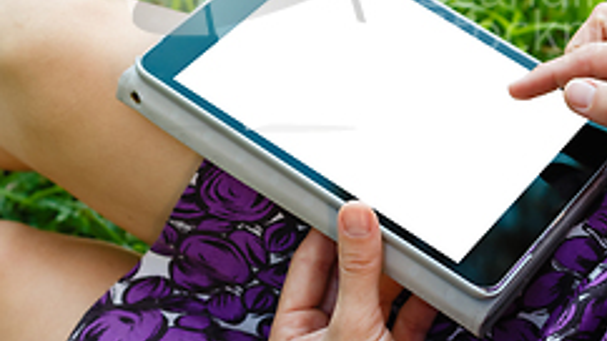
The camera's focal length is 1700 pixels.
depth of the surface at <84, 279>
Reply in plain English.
From the viewpoint of this photo, the surface at <84, 279> is 89.2 cm away.

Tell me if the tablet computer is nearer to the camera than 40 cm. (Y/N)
N

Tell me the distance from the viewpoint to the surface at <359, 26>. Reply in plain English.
From the viewpoint of this photo, the surface at <359, 26> is 88.4 cm away.

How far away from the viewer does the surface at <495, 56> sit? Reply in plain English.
Measured from the camera, the surface at <495, 56> is 87.1 cm away.

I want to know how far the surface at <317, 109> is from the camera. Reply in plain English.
From where the picture was taken, the surface at <317, 109> is about 85.3 cm away.

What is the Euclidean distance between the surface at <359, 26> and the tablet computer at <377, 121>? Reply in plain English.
Straight-line distance, the surface at <359, 26> to the tablet computer at <377, 121>: 5.9 cm.

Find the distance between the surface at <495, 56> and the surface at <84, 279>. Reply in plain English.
The distance of the surface at <495, 56> from the surface at <84, 279> is about 24.6 cm.

